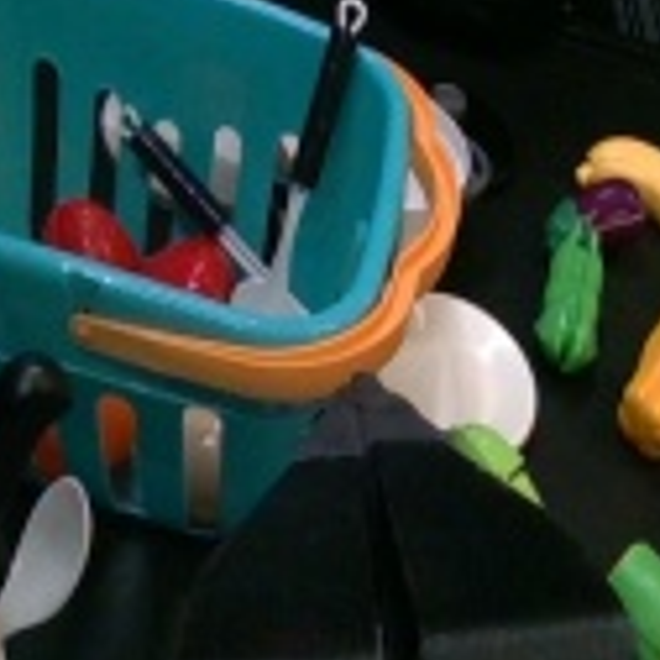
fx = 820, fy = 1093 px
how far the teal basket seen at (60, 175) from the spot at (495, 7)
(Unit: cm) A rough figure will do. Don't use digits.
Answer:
forty-one centimetres
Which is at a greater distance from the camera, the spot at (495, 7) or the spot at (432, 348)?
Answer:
the spot at (495, 7)
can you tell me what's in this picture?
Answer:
a teal basket with an orange handle holds toy utensils and red items, with a white dish and colorful play food around it on a dark surface and a black gripper in front.
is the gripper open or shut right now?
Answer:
it looks closed, or nearly so
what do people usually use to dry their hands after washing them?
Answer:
a towel
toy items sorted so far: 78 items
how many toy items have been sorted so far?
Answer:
78 items have been sorted so far.
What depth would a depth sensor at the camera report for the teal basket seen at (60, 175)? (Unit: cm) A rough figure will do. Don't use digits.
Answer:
forty-one centimetres
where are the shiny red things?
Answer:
the shiny red things are inside the basket.
